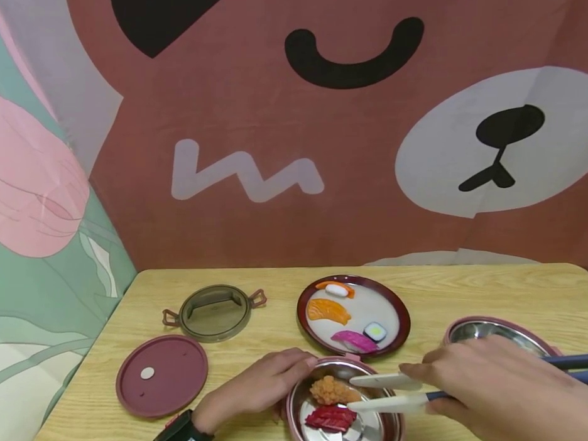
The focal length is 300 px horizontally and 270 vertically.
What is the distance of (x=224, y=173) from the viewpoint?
1.784 ft

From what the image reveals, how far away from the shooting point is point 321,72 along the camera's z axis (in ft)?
1.424

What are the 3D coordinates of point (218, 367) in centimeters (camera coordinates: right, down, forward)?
(-12.9, 27.7, 49.0)

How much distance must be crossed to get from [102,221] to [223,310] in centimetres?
31.8

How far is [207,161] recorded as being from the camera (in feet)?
1.747

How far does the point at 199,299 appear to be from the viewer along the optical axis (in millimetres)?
574

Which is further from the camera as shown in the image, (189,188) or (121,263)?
(121,263)

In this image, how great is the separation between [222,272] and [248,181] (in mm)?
278

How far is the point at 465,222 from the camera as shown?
0.627 m

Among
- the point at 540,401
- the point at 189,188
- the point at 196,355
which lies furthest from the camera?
the point at 189,188

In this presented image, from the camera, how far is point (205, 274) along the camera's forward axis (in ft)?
2.292

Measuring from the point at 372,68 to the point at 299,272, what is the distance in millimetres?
457

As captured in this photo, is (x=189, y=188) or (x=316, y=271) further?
(x=316, y=271)

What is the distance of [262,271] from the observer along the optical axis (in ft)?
2.266

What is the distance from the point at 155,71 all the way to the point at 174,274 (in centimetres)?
48.2

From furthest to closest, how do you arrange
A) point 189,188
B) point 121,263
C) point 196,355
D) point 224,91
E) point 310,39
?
point 121,263, point 189,188, point 196,355, point 224,91, point 310,39

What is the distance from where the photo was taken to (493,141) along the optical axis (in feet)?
1.699

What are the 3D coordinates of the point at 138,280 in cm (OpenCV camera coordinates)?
(-37.5, 16.1, 67.7)

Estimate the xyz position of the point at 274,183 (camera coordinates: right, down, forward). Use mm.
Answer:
(-38, -76, 549)

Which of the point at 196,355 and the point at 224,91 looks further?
the point at 196,355

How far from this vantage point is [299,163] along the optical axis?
52.8cm

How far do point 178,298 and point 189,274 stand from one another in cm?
8.1

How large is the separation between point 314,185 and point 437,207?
24.3 centimetres
